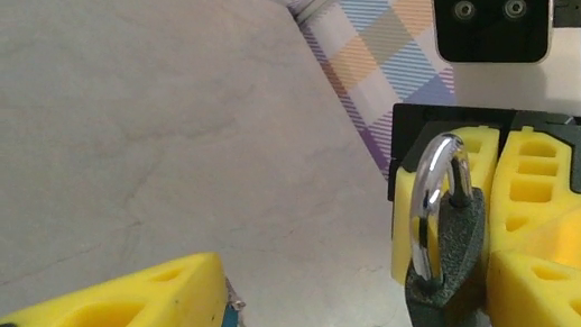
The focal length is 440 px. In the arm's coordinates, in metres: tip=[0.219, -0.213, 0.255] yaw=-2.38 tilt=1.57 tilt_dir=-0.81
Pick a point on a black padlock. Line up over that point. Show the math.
Black padlock: at (445, 275)
Where the gripper would land: (355, 276)
Offset right in the picture: about 0.009 m
Offset up in the picture: about -0.005 m
Picture right, in the arm's axes = (cos(yaw), sin(yaw)) = (cos(-2.38), sin(-2.38)) = (-0.724, -0.690)
Picture up, in the arm's axes = (-sin(yaw), cos(yaw)) = (0.690, -0.724)
Move = offset right * picture right + offset up * picture up = 0.009 * (-0.724, -0.690) + (-0.005) * (0.690, -0.724) = (-0.010, -0.003) m
Target = tip + move = (0.219, -0.213) + (-0.010, -0.003) = (0.209, -0.216) m
Distance to move = sqrt((-0.010)^2 + (-0.003)^2) = 0.010 m
Lined up already (within 0.02 m)? 0.010 < 0.02, so yes
